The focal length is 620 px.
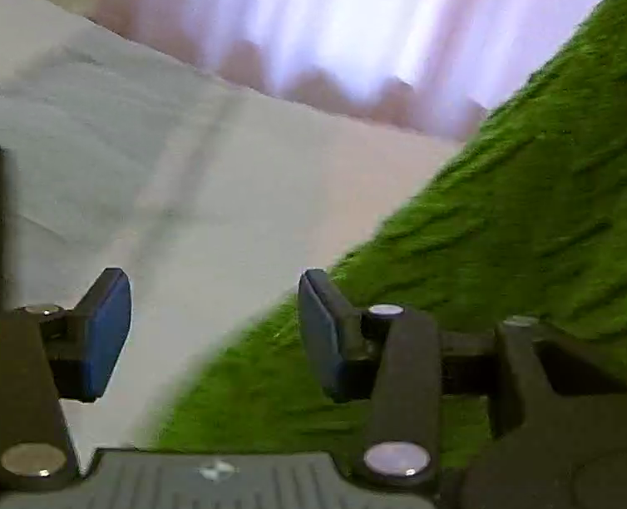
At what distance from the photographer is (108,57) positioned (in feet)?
3.473

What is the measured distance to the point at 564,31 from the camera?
1.639 m

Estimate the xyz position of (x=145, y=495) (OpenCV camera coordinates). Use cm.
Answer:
(-1.7, 2.7, 6.2)

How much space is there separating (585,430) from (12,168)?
0.759 metres

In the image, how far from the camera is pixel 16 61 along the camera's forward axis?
33.92 inches

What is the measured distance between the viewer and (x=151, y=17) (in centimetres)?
158.4

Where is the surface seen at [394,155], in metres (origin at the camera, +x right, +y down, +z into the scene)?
(0.169, -0.198, 1.256)

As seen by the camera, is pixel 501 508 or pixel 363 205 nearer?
pixel 501 508

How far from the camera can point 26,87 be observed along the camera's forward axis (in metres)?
0.816

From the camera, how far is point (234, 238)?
880mm

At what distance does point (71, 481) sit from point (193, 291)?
2.379ft

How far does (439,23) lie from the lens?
1.613 meters

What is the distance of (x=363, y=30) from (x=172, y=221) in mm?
1004

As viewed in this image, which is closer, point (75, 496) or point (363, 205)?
point (75, 496)

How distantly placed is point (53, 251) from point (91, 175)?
5.96 inches

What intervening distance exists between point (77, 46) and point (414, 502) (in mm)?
1126

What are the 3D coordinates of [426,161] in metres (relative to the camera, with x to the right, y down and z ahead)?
(0.239, -0.188, 1.276)

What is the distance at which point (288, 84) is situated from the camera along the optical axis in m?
1.693

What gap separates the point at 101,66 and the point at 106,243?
1.342 feet

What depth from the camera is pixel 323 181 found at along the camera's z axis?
3.546 ft
